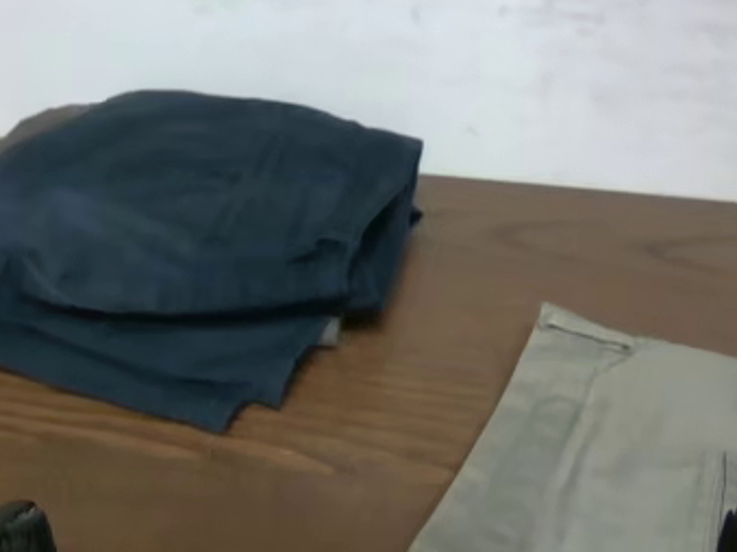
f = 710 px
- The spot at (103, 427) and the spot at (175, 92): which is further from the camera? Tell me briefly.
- The spot at (175, 92) is farther.
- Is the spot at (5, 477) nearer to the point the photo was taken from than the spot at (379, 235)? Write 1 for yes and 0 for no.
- 1
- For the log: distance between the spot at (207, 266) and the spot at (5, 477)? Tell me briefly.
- They're about 14.2 centimetres apart.
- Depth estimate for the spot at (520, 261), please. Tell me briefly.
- Depth: 49.4 centimetres.
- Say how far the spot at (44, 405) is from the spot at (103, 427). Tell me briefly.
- About 3.6 centimetres apart.
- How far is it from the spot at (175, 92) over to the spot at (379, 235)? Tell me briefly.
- It's about 21.9 centimetres.
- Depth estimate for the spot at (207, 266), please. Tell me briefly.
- Its depth is about 39.0 centimetres.
